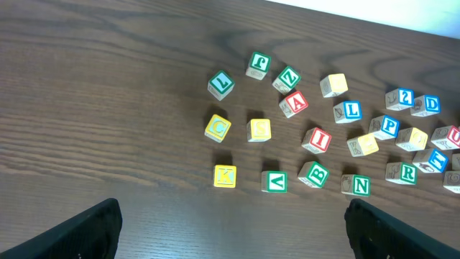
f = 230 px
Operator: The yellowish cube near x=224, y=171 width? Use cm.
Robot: about 3.1 cm
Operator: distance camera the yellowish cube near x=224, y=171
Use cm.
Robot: about 33.0 cm
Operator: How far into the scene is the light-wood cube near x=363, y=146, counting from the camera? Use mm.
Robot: about 372 mm
